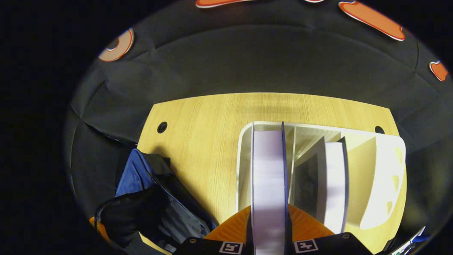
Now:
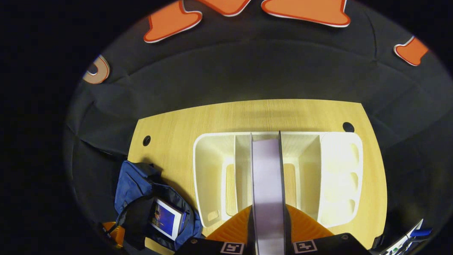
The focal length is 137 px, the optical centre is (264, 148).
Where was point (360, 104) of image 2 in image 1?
[388, 110]
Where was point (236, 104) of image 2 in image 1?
[270, 96]
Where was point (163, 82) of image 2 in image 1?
[195, 59]
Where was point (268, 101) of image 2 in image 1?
[304, 96]
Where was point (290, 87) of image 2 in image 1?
[333, 84]
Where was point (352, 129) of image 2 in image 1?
[380, 133]
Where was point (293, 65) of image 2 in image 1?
[346, 64]
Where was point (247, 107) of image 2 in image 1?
[283, 100]
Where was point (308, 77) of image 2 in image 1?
[354, 77]
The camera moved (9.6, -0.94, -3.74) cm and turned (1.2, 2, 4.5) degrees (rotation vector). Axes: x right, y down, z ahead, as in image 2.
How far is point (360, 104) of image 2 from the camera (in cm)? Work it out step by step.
In image 1: (388, 110)
Lens distortion: too large to triangulate
Depth by eye ≈ 47.2 cm
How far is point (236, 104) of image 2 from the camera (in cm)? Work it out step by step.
In image 1: (270, 96)
Lens distortion: too large to triangulate
Depth by eye ≈ 47.8 cm
